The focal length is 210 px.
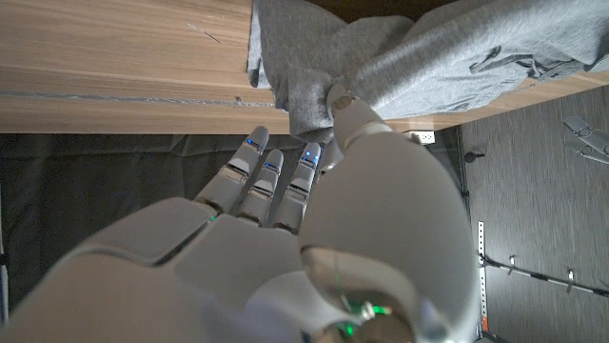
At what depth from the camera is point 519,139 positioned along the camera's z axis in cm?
152.6

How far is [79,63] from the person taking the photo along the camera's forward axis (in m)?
0.266

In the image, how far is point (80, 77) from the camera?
0.298m

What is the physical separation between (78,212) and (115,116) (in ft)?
0.938

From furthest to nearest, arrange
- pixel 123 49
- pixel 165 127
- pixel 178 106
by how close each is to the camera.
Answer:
pixel 165 127 > pixel 178 106 > pixel 123 49

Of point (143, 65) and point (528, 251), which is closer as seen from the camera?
point (143, 65)

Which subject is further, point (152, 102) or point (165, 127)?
point (165, 127)

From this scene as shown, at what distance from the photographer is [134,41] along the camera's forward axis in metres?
0.235

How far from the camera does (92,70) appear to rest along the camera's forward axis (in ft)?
0.933

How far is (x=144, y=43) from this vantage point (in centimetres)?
23.9

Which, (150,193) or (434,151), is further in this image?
(434,151)

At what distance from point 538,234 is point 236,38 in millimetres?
2171

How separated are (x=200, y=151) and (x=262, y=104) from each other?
30.1cm

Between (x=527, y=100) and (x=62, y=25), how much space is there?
36.64 inches

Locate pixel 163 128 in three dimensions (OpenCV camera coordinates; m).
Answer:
(-0.364, -0.119, 0.557)

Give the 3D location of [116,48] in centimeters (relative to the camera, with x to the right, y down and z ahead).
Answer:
(-21.3, -13.7, 24.3)

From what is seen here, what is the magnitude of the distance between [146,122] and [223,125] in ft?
0.573

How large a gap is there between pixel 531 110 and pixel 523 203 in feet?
1.995

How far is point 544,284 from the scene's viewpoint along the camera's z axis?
1.438 m

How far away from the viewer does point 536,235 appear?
57.91 inches

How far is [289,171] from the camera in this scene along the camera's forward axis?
2.408 feet

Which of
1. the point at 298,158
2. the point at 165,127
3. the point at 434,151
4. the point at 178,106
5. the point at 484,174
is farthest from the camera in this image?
the point at 484,174

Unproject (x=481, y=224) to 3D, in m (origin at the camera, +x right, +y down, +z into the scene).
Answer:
(1.509, 0.368, 1.766)
